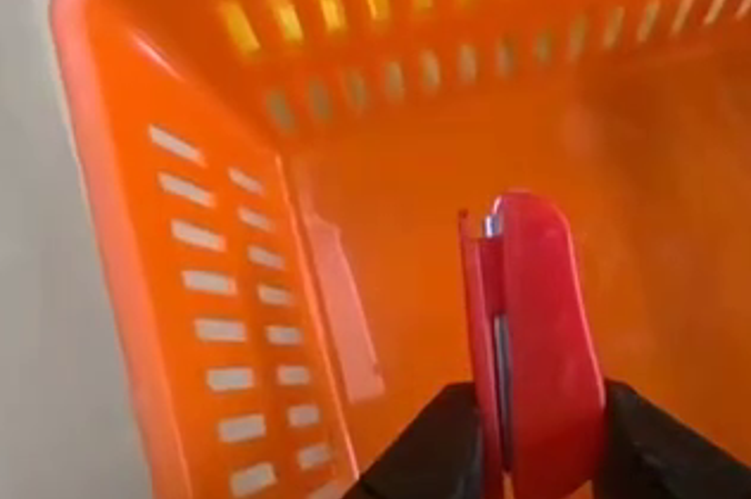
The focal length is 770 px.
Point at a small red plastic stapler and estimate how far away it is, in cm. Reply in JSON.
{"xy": [526, 338], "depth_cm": 9.4}
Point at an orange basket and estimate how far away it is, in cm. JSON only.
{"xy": [267, 186], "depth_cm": 14.1}
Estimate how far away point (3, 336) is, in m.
0.145
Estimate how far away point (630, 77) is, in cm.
15.5
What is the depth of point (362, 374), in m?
0.145
